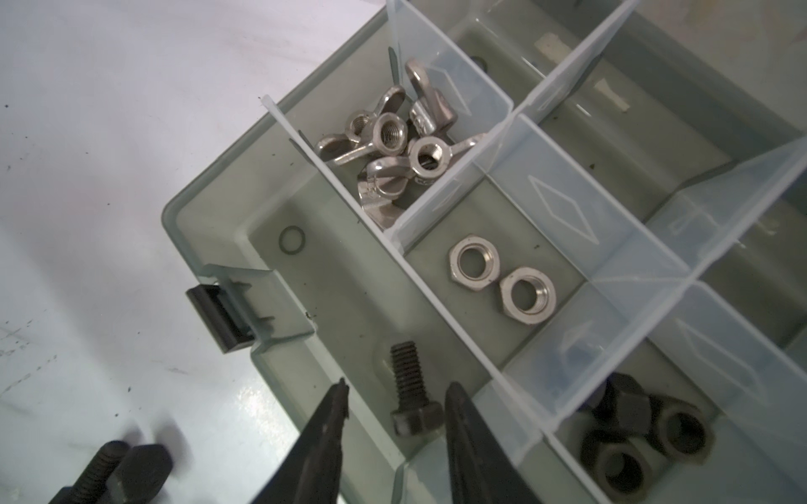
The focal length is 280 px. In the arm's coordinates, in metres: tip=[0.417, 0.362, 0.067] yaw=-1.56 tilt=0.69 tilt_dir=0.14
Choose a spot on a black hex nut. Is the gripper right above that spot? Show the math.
Black hex nut: at (623, 412)
Going straight down, the gripper lands at: (398, 374)
Offset right in the image: about 0.089 m
Offset up in the image: about -0.010 m
Image right, in the arm's axes = (cos(yaw), sin(yaw)) = (cos(-1.56), sin(-1.56)) = (0.011, -1.000)
Image up, in the arm's axes = (-sin(yaw), cos(yaw)) = (1.000, 0.011)
Move = offset right * image right + offset up * image up = 0.089 * (0.011, -1.000) + (-0.010) * (1.000, 0.011) = (-0.009, -0.089) m
Target = tip + move = (0.417, 0.362) + (-0.009, -0.089) = (0.408, 0.273) m
Length of the move = sqrt((-0.009)^2 + (-0.089)^2) = 0.089 m
Lined up (within 0.02 m)? 0.089 >= 0.02, so no
